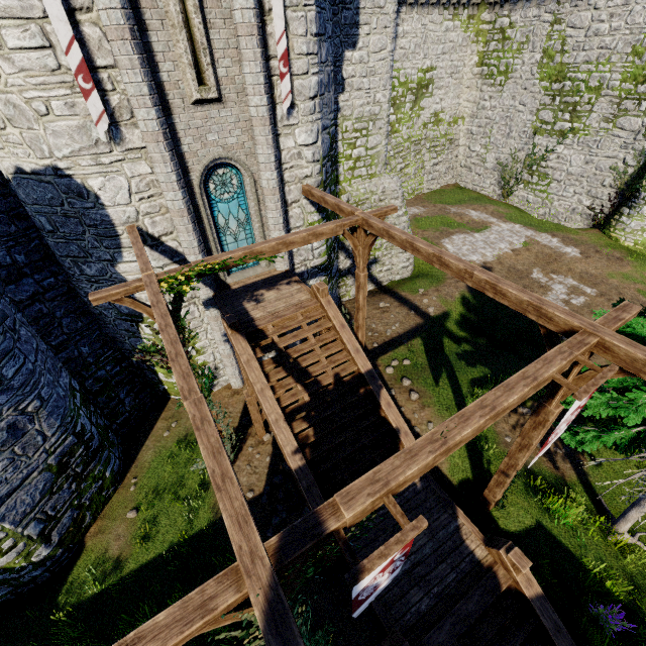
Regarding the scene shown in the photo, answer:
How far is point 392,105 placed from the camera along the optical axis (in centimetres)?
2439

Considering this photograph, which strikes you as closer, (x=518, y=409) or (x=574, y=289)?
(x=518, y=409)

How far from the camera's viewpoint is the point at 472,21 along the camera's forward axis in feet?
79.5

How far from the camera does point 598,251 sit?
20.4 metres

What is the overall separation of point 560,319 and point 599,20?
2589 centimetres

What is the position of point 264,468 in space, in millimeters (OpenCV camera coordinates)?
(-2087, 5246, 11617)

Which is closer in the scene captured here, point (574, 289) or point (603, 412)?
point (603, 412)

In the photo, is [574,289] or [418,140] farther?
[418,140]

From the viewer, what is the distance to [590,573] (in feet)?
25.6

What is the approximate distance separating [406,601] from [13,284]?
45.6 feet

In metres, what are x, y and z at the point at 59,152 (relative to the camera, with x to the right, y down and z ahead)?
(-6.54, -4.22, 8.01)

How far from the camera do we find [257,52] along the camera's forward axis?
831 centimetres

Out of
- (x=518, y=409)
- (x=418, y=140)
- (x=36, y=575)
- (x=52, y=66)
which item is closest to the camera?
(x=52, y=66)

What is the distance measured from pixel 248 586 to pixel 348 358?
24.0 ft

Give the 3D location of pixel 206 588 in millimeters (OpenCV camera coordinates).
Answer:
(-1021, 2329, 2828)

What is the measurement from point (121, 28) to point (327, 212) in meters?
8.02

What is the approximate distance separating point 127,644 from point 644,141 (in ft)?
98.7

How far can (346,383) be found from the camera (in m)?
9.56

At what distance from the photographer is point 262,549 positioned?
300cm

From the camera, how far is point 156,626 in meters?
2.65

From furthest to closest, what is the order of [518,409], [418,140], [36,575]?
1. [418,140]
2. [518,409]
3. [36,575]

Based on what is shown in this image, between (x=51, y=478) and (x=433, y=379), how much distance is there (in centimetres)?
1271

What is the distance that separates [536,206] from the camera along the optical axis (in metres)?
26.0
